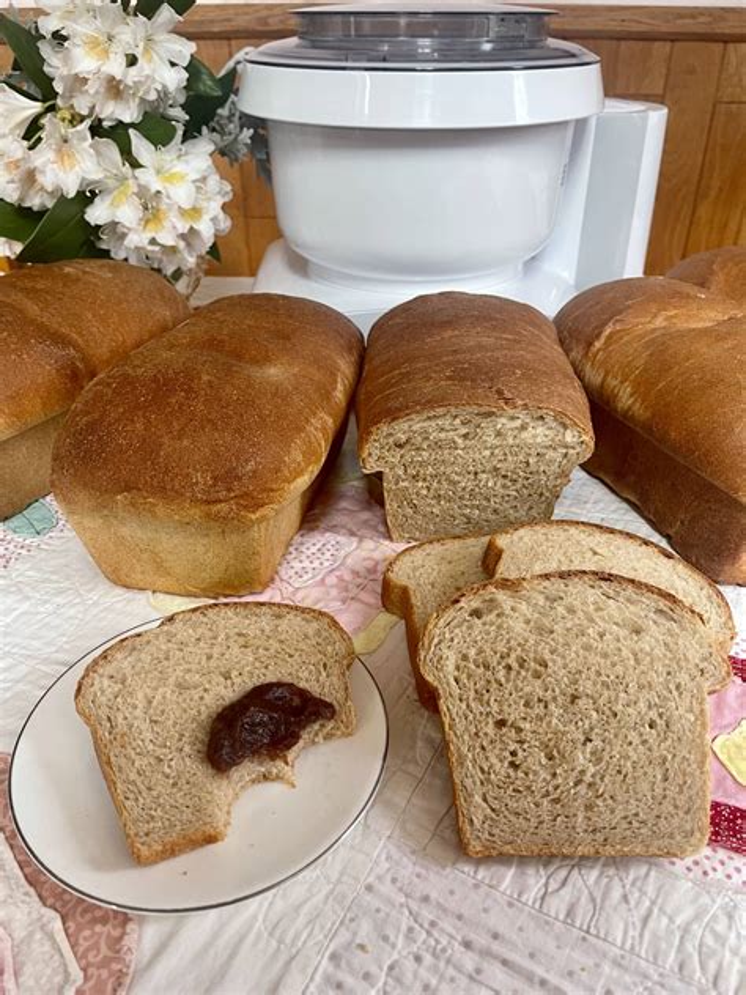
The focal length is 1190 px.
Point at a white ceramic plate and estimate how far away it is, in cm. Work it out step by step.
Location: (202, 874)
Opposite edges: (13, 817), (372, 798)
Apparent span = sqrt((372 - 13)^2 + (817 - 798)^2) = 360 px
True span: about 15.4 cm
Distance = focal length * true span / apparent span = 1190 * 15.4 / 360 = 50.9 cm
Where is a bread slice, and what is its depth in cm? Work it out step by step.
Location: (573, 717)
Opposite edges: (479, 588), (677, 855)
Apparent span = sqrt((677 - 479)^2 + (855 - 588)^2) = 332 px
True span: about 14.3 cm
Distance = focal length * true span / apparent span = 1190 * 14.3 / 332 = 51.3 cm
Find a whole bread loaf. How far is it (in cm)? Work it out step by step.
Location: (210, 443)
Opposite edges: (99, 565), (332, 310)
Apparent span = sqrt((332 - 99)^2 + (565 - 310)^2) = 345 px
True span: about 18.8 cm
Distance = focal length * true span / apparent span = 1190 * 18.8 / 345 = 64.8 cm
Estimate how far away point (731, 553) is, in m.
0.67
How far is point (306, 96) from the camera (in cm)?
73.6
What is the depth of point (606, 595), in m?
0.53
